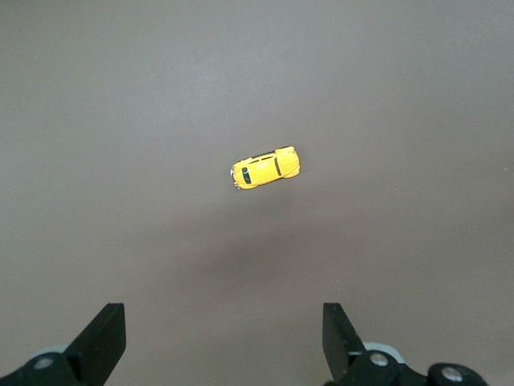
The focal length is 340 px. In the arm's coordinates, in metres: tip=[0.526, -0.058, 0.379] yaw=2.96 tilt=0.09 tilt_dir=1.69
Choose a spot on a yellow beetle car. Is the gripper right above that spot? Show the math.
Yellow beetle car: at (259, 169)
Going straight down, the gripper lands at: (233, 180)
Gap right in the picture ≈ 0.040 m
Gap up in the picture ≈ 0.020 m
Picture right, in the arm's axes = (cos(yaw), sin(yaw)) = (cos(2.96), sin(2.96)) = (-0.984, 0.181)
Picture up, in the arm's axes = (-sin(yaw), cos(yaw)) = (-0.181, -0.984)
Move = gap right · picture right + gap up · picture up = 0.040 · (-0.984, 0.181) + 0.020 · (-0.181, -0.984) = (-0.043, -0.012) m
Target = tip + move = (0.526, -0.058) + (-0.043, -0.012) = (0.483, -0.070) m
Length of the move = √((-0.043)² + (-0.012)²) = 0.045 m
Lined up (within 0.02 m)? 0.045 ≥ 0.02, so no
